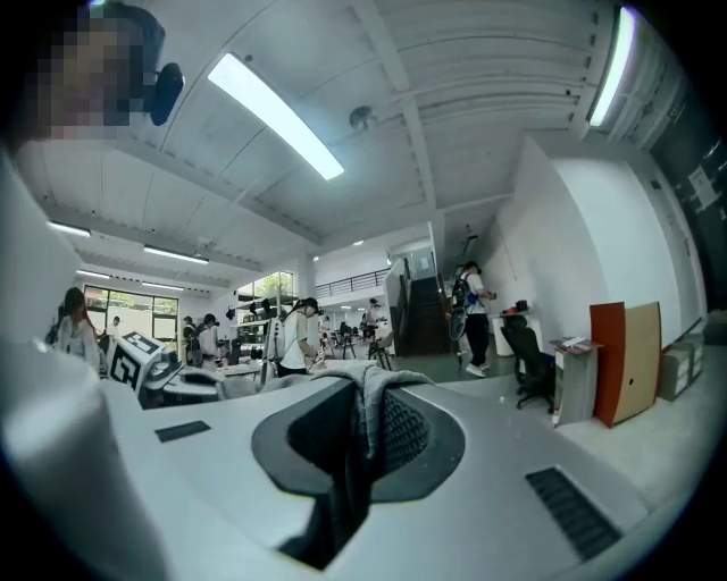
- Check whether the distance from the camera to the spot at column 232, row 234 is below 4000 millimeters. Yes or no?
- Yes
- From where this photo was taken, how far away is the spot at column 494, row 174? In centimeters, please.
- 174.7 centimeters
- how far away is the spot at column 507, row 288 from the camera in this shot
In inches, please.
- 112.1 inches
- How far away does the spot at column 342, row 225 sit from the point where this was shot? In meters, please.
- 2.865 meters
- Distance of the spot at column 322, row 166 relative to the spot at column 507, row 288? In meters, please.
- 3.786 meters
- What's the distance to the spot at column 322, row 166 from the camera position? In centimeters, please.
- 121.9 centimeters
